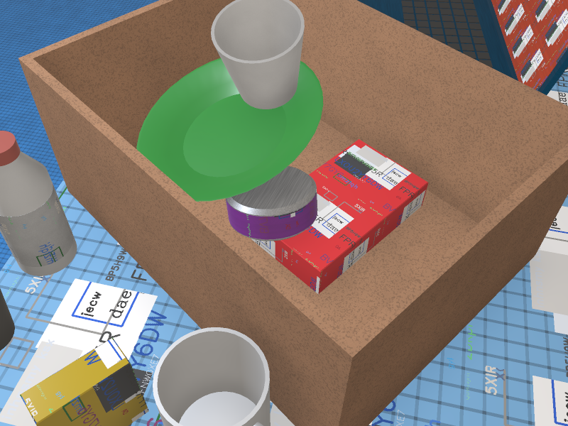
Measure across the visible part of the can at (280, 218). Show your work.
Physical span ≈ 5.7 cm
Edges: (262, 184), (290, 237)
Span in the image = √((290 - 262)² + (237 - 184)²) = 60 px
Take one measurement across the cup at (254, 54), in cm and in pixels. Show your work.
Physical span ≈ 7.2 cm
Edges: (219, 54), (300, 54)
Span in the image = 300 - 219 = 81 px
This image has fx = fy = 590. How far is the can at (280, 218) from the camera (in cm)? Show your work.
Distance from the camera = focal length · physical span / span in the image = 590 · 5.7 / 60 = 56.0 cm
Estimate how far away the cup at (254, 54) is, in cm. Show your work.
Distance from the camera = focal length · physical span / span in the image = 590 · 7.2 / 81 = 52.4 cm
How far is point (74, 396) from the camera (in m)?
0.405
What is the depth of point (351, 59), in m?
0.636
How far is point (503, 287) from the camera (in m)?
0.570
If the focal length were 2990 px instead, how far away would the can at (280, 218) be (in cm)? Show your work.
Distance from the camera = focal length · physical span / span in the image = 2990 · 5.7 / 60 = 284.1 cm
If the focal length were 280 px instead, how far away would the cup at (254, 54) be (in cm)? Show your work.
Distance from the camera = focal length · physical span / span in the image = 280 · 7.2 / 81 = 24.9 cm
